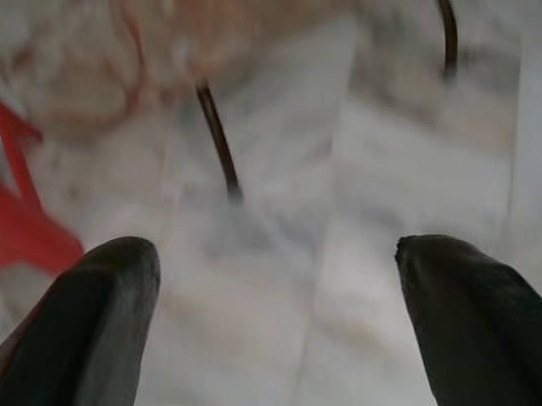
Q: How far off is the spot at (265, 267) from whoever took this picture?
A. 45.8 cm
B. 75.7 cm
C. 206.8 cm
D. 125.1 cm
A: B. 75.7 cm
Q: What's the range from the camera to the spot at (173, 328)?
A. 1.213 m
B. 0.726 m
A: B. 0.726 m
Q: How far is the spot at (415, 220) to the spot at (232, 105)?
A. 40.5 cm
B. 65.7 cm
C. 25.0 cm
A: A. 40.5 cm
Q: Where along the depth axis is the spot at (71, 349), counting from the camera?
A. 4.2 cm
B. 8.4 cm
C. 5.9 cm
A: C. 5.9 cm
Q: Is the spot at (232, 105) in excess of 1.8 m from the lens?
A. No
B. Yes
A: A. No
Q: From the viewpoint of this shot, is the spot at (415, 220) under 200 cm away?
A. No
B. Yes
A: B. Yes
